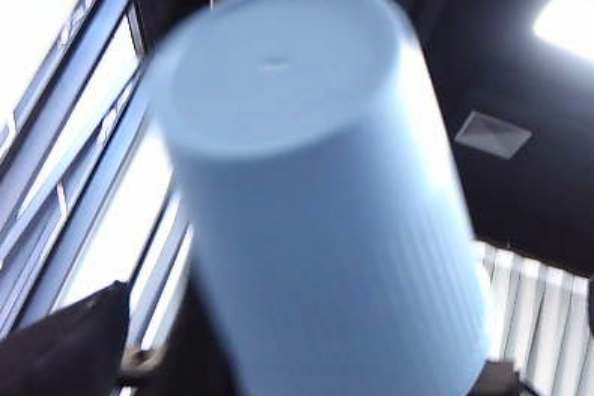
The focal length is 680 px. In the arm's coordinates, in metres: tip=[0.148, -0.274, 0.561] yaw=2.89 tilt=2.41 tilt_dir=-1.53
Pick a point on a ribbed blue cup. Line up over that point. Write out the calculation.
Ribbed blue cup: pixel (297, 110)
Spot straight below the gripper: (359, 298)
Error right in the image: about -0.024 m
Error up in the image: about -0.004 m
Image right, in the arm's axes = (cos(yaw), sin(yaw)) = (cos(2.89), sin(2.89)) = (-0.969, 0.249)
Image up, in the arm's axes = (-sin(yaw), cos(yaw)) = (-0.249, -0.969)
Move = error right * image right + error up * image up = -0.024 * (-0.969, 0.249) + (-0.004) * (-0.249, -0.969) = (0.024, -0.002) m
New position = tip + move = (0.148, -0.274) + (0.024, -0.002) = (0.172, -0.276) m
Length of the move = sqrt(0.024^2 + (-0.002)^2) = 0.024 m
Already lined up (within 0.02 m)? 0.024 >= 0.02, so no
